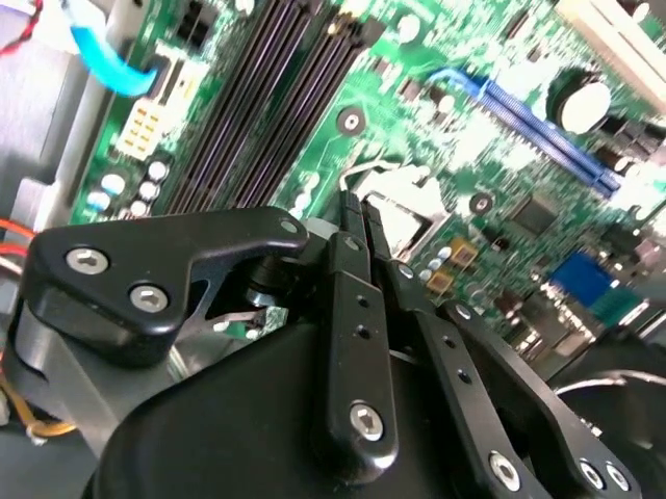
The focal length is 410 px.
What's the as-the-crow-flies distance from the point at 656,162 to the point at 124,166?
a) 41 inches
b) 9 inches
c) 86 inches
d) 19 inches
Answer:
b
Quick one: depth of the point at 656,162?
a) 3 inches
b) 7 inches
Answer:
b
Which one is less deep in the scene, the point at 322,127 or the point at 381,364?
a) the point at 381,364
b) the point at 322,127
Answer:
a
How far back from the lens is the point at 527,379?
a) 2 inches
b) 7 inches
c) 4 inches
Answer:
c
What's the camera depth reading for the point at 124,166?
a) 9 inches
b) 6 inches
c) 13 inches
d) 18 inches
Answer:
b
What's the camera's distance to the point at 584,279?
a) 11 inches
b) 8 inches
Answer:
b
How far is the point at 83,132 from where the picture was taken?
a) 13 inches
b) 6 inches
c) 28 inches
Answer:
b
